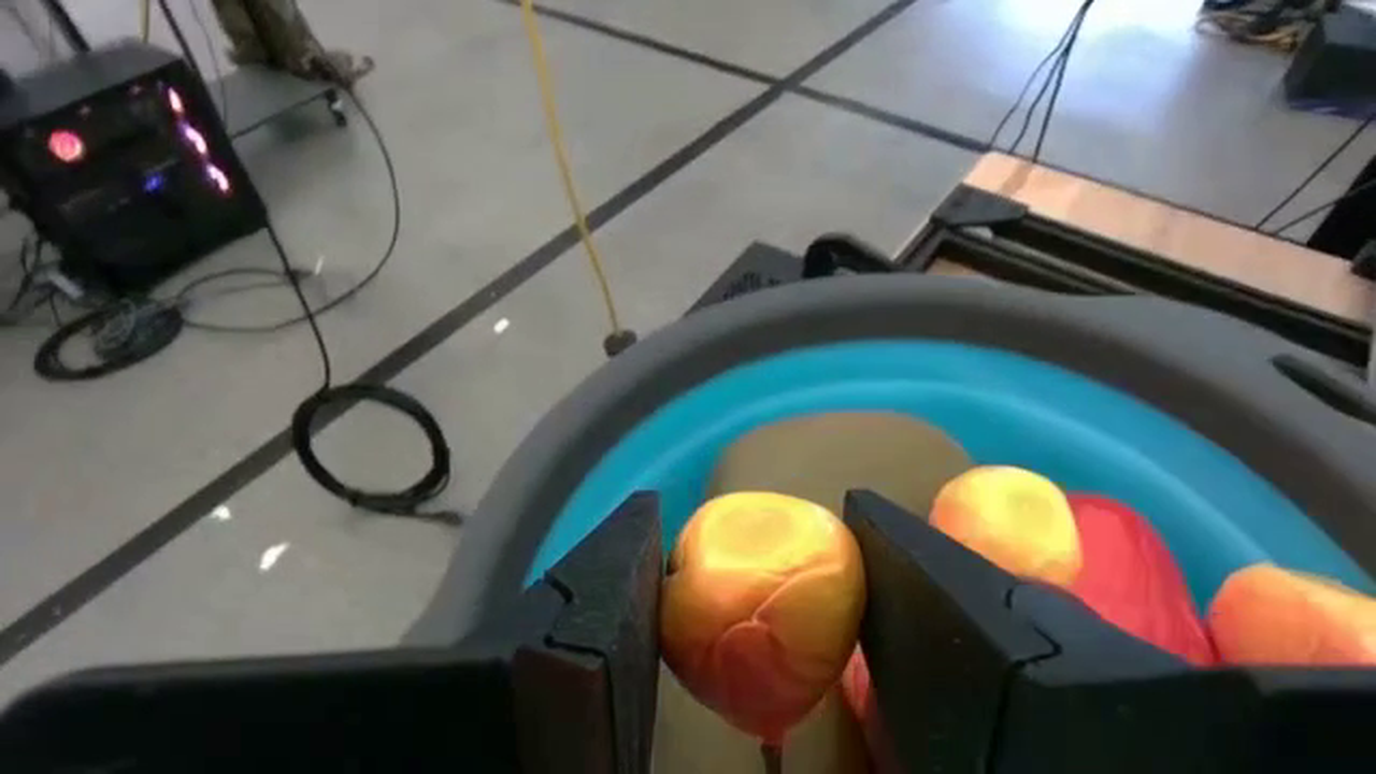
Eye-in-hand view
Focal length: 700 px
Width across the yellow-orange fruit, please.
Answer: Roughly 26 mm.
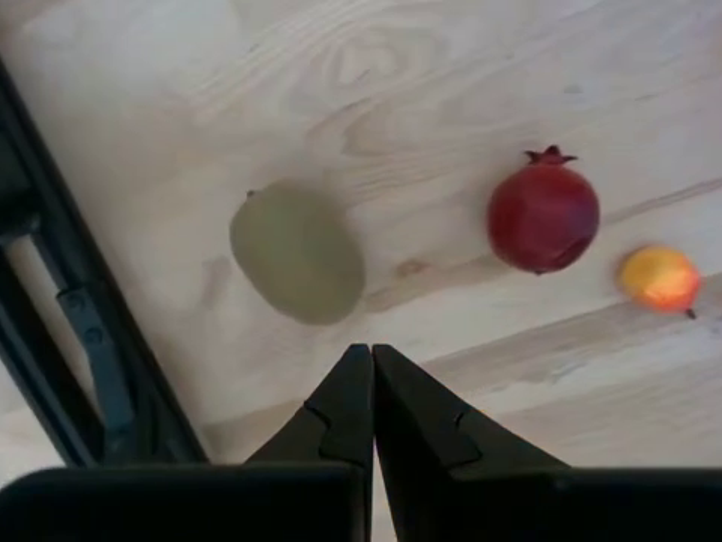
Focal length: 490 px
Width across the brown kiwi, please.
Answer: Roughly 50 mm.
